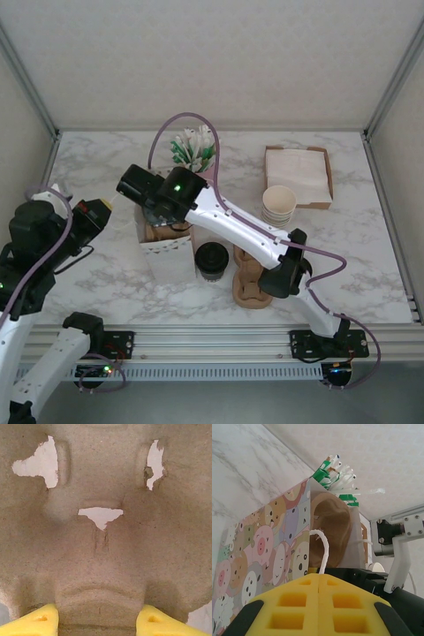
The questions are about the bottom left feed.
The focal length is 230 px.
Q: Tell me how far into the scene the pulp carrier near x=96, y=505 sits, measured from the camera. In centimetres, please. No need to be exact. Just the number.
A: 13
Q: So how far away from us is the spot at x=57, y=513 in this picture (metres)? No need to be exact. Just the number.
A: 0.12
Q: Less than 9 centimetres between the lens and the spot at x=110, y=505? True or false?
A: false
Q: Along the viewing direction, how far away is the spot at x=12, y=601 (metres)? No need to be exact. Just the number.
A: 0.09
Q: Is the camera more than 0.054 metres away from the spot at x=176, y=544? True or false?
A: true
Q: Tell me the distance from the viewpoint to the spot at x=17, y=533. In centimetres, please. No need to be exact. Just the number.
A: 10
